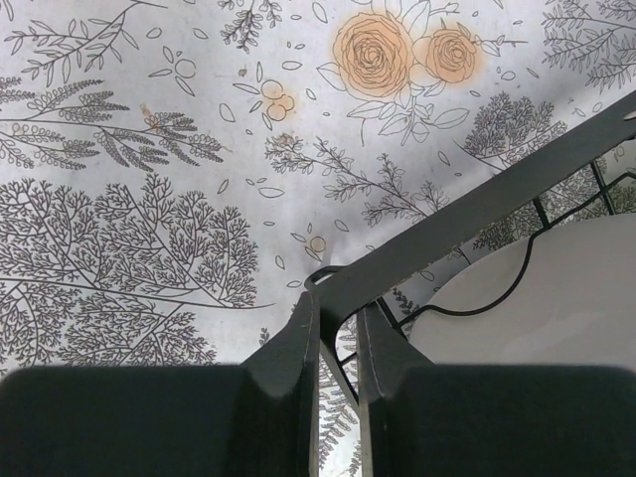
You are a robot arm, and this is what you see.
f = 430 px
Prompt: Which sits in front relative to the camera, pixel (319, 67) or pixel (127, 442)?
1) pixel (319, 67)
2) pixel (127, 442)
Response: 2

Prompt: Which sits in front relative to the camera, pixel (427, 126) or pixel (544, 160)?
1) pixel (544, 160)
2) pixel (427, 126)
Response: 1

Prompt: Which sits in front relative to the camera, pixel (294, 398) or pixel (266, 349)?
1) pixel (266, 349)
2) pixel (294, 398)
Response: 2

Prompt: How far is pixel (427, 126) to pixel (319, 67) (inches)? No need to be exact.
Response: 2 inches.

